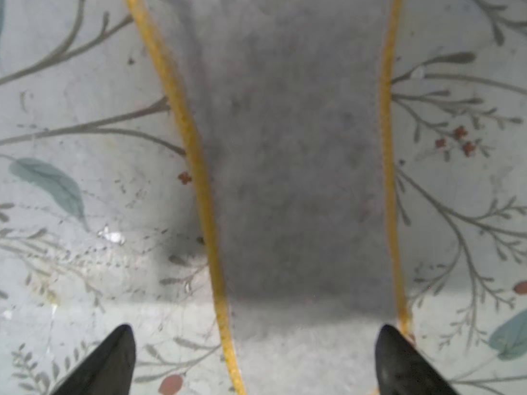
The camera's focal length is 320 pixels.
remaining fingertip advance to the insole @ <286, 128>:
27 mm
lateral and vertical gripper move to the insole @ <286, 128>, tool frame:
right: 7 mm and up: 53 mm
